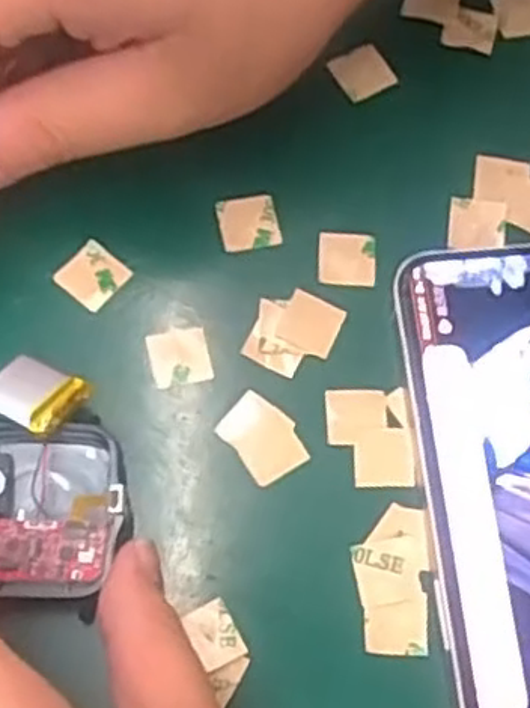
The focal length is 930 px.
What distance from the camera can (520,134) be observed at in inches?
10.82

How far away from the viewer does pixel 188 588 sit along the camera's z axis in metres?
0.220

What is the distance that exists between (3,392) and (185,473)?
48 mm

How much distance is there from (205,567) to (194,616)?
0.040ft

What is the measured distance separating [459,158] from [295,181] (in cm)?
4.7

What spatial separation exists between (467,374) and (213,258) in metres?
0.074

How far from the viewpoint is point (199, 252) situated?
0.839ft

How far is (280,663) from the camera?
214 millimetres

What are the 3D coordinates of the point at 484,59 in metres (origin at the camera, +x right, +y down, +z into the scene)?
(0.063, -0.083, 0.284)

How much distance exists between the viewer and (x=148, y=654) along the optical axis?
18.9cm

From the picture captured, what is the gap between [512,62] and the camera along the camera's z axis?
285 mm

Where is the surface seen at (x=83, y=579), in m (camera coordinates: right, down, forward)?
(-0.042, 0.052, 0.211)

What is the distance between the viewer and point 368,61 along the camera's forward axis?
0.281 metres

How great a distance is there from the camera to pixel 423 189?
0.877 feet

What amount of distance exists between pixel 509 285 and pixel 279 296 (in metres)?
0.060

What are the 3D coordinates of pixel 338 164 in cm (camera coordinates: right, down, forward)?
(2.0, -5.1, 26.9)

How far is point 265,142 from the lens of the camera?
26.9 cm
